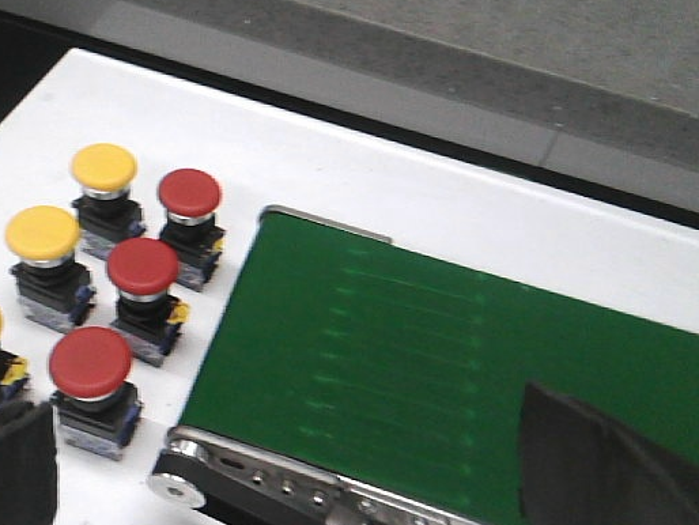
Prompt: Width of the red button seen at <90, 361> please. (Unit: centimetres)
Response: 3.7 centimeters

